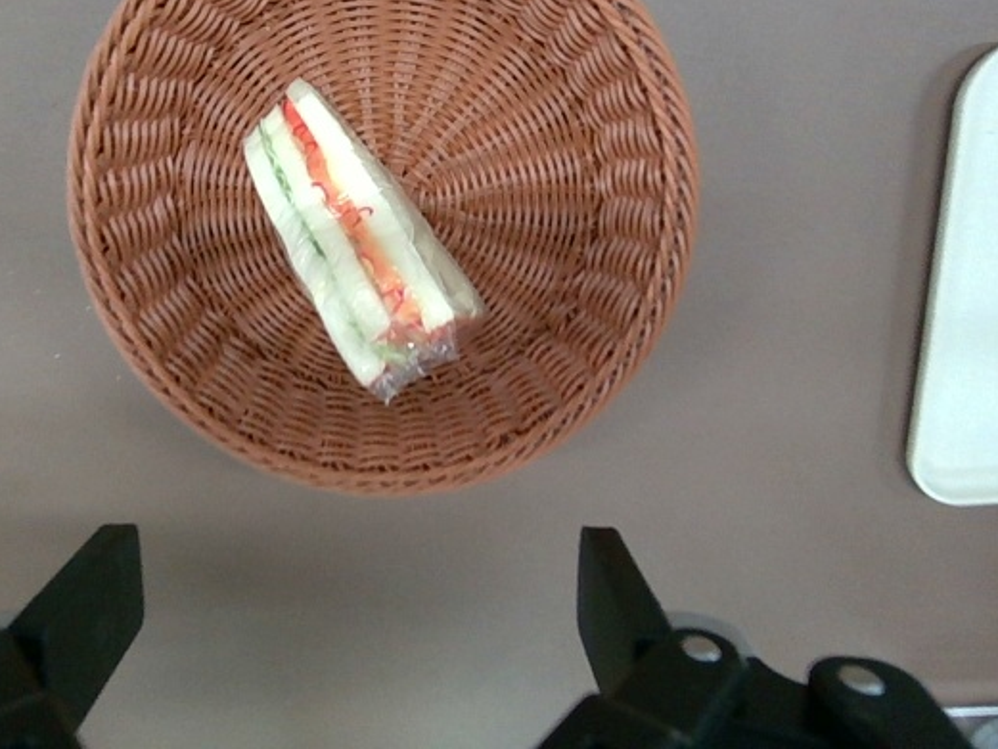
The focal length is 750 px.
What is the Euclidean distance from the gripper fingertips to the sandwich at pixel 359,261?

approx. 6.0in

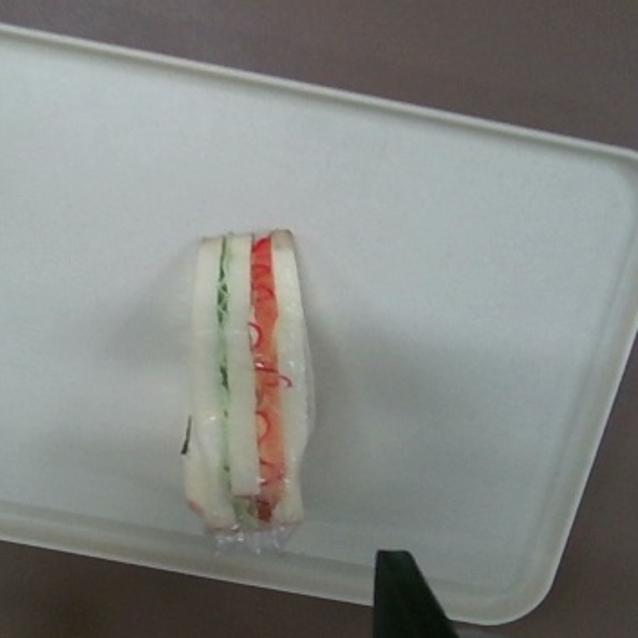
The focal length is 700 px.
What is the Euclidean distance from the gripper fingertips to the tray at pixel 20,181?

approx. 9.6in

